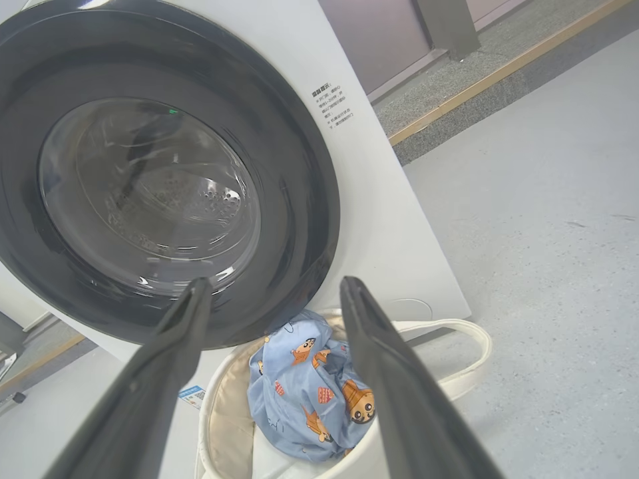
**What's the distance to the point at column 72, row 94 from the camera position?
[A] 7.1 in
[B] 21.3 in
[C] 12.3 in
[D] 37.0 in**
[C] 12.3 in

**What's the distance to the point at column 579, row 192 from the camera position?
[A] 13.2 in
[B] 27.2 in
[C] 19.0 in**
[B] 27.2 in

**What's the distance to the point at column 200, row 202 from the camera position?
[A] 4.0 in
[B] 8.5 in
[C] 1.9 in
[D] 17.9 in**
[D] 17.9 in

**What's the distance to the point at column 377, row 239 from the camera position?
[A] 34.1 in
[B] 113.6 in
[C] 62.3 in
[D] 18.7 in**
[D] 18.7 in

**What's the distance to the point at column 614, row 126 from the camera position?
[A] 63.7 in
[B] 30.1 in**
[B] 30.1 in

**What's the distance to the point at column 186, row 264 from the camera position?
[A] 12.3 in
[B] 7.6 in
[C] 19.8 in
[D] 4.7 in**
[C] 19.8 in

